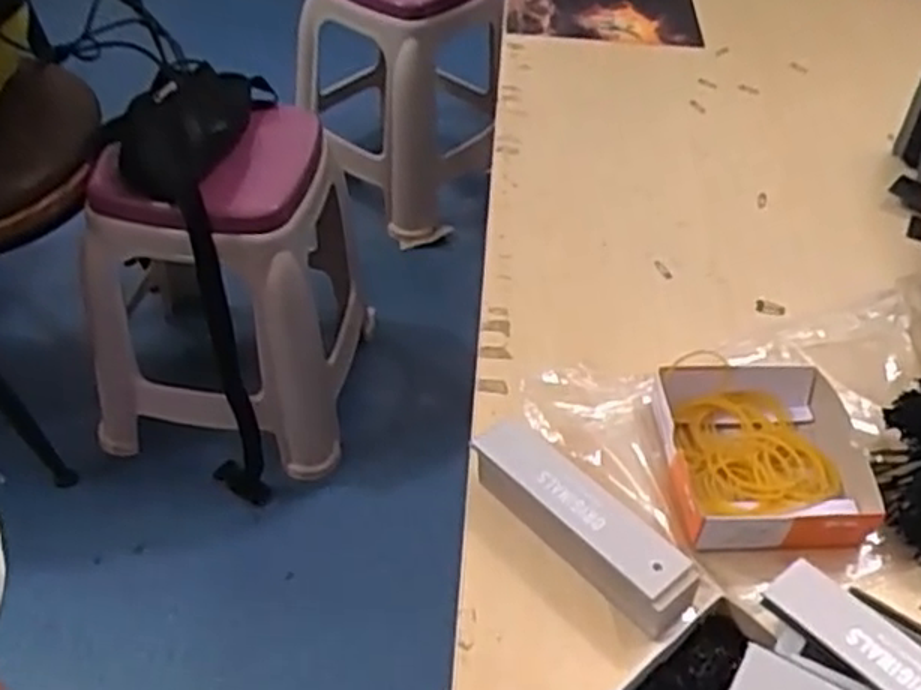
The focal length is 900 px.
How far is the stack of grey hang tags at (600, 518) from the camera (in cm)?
47.5
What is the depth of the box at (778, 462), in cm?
51.5
